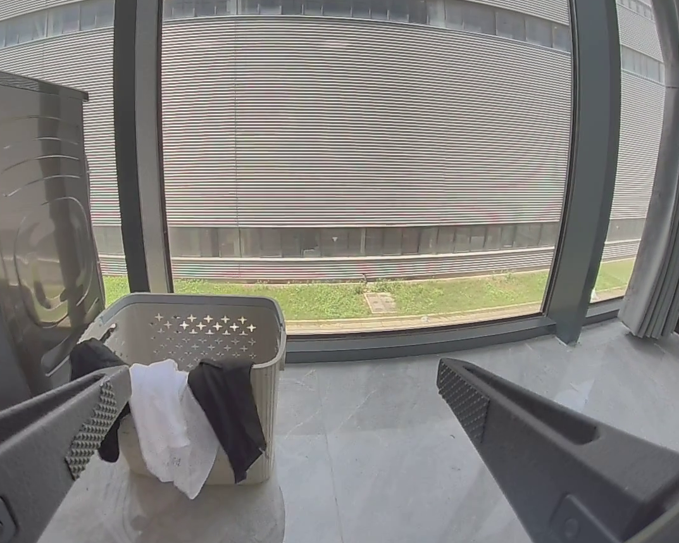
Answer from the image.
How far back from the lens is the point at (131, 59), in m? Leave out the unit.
0.579
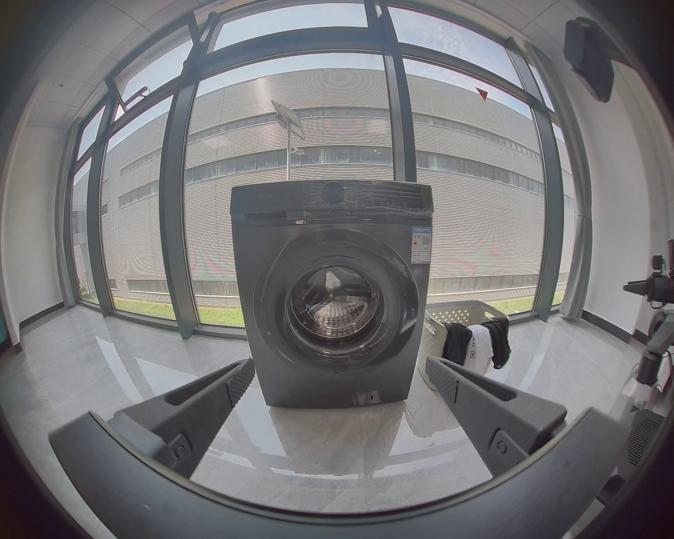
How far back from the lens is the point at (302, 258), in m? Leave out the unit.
0.507
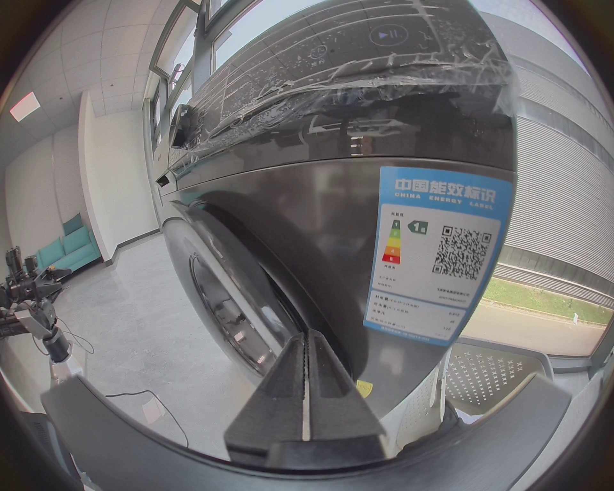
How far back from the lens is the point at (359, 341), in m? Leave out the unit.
0.134
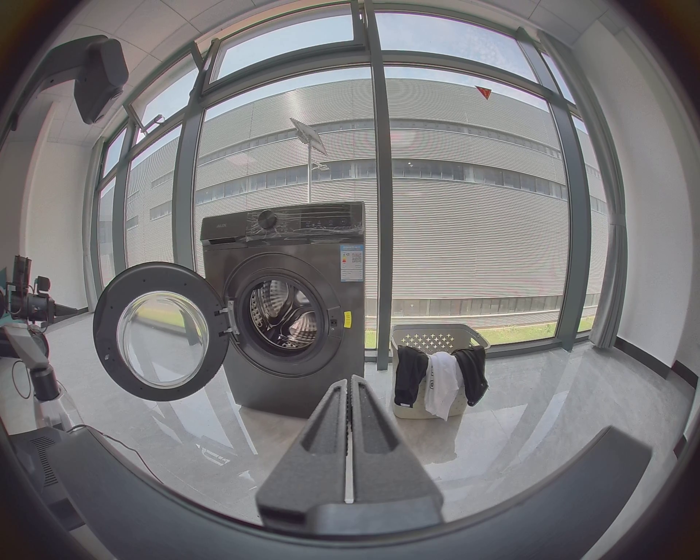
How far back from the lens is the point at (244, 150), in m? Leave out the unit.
1.076
